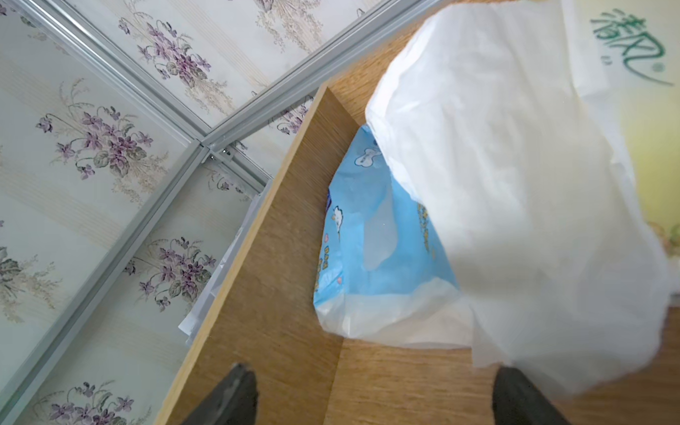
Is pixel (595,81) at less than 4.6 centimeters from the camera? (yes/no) no
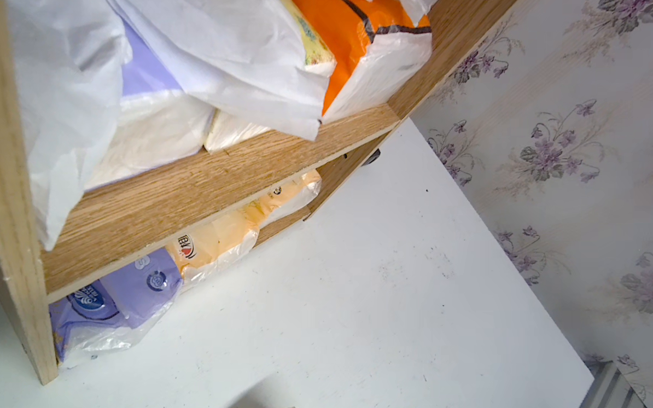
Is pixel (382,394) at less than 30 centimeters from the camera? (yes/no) no
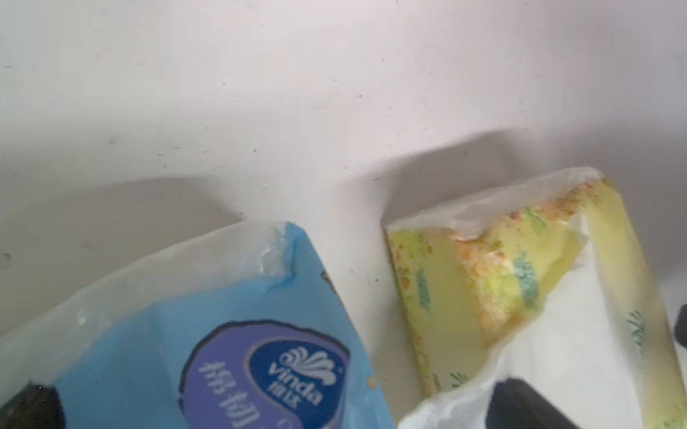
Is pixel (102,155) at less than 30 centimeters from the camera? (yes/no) yes
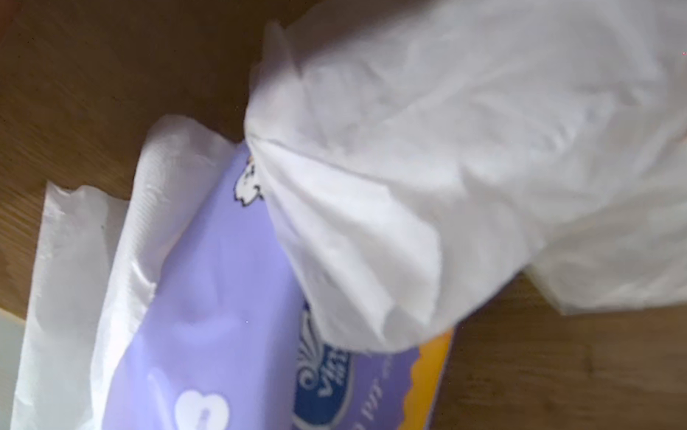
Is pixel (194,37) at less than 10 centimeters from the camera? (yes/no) no
